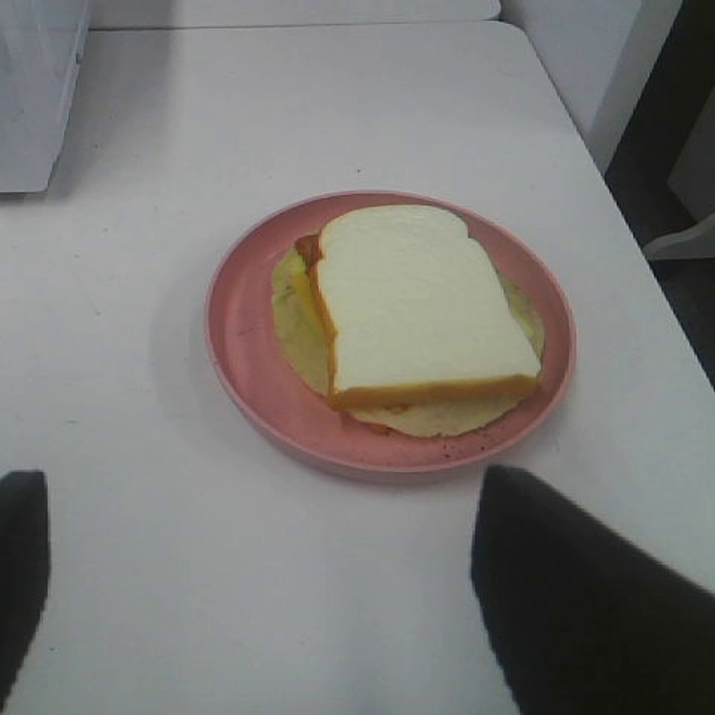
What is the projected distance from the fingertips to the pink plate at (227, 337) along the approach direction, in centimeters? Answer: 30.9 centimetres.
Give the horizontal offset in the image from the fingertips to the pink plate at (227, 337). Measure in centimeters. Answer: 1.5 centimetres to the left.
